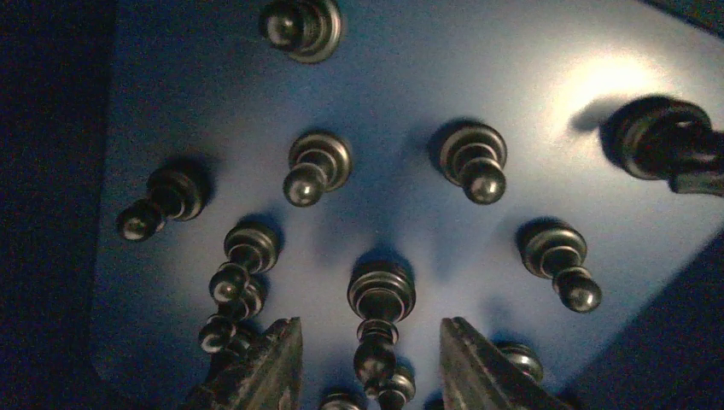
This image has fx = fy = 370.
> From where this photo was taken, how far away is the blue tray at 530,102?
83 millimeters.
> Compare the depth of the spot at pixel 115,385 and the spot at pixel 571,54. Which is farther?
The spot at pixel 115,385.
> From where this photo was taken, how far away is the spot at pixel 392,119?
88 millimeters.
